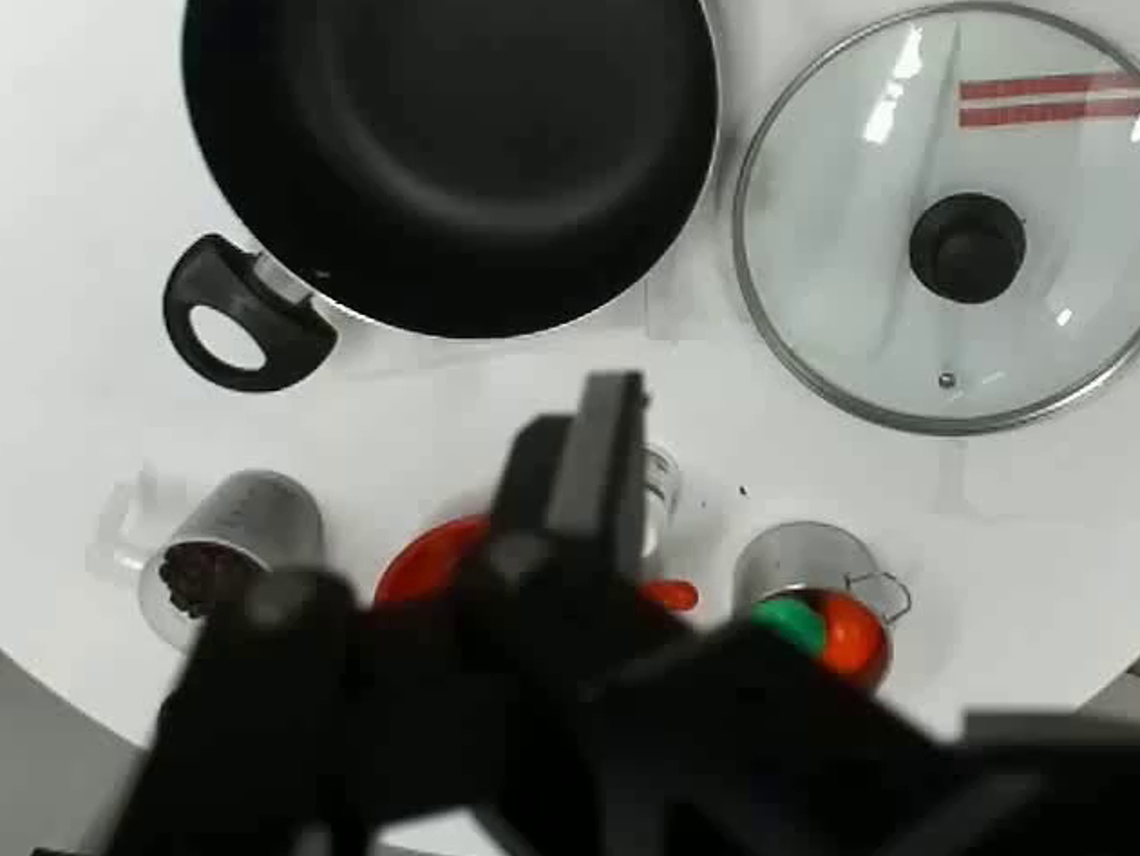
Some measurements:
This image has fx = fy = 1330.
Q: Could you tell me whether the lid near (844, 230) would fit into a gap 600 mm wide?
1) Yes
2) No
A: 1
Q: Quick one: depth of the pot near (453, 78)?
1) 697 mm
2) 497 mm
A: 1
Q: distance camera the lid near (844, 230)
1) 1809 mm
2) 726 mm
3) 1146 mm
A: 2
